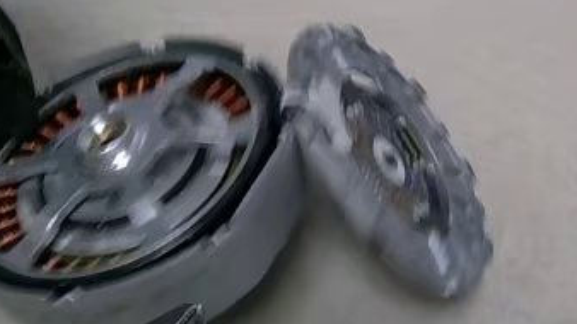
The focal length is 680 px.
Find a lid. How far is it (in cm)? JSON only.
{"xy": [381, 152], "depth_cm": 16.9}
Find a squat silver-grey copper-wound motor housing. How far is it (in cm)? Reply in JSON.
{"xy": [149, 196], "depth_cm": 15.6}
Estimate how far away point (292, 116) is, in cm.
16.5
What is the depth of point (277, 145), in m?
0.164
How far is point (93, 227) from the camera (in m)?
0.154
